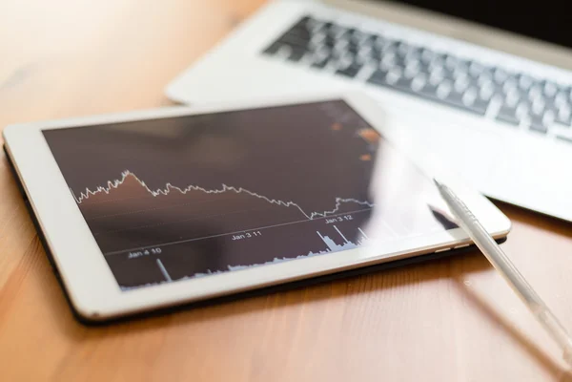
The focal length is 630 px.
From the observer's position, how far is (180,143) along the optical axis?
52 cm

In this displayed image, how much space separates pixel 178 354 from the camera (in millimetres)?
371

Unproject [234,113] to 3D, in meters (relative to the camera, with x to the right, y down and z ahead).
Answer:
(-0.05, -0.07, 0.56)

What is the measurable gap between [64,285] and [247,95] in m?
0.32

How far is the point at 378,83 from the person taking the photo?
2.22 ft

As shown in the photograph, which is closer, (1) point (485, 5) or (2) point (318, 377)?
(2) point (318, 377)

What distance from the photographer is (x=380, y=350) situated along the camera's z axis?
395mm

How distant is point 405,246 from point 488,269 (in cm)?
7

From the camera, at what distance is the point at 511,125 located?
63 centimetres

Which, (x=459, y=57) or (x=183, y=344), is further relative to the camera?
(x=459, y=57)

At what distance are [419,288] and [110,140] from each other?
0.27m

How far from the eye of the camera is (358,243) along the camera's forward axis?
440mm

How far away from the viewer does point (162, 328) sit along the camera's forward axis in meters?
0.38

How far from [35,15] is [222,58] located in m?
0.24

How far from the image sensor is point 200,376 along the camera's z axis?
0.36 meters

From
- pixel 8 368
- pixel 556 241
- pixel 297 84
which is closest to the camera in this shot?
pixel 8 368

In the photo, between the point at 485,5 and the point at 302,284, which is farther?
the point at 485,5

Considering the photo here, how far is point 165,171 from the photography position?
19.0 inches

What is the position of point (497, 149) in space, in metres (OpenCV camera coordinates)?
(0.20, -0.04, 0.60)

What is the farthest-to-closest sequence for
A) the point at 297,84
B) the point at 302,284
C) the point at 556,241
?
1. the point at 297,84
2. the point at 556,241
3. the point at 302,284

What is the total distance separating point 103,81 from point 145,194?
24cm

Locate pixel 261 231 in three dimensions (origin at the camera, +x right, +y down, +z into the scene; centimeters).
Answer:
(-2, 3, 44)

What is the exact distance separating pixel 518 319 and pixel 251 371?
0.19 metres
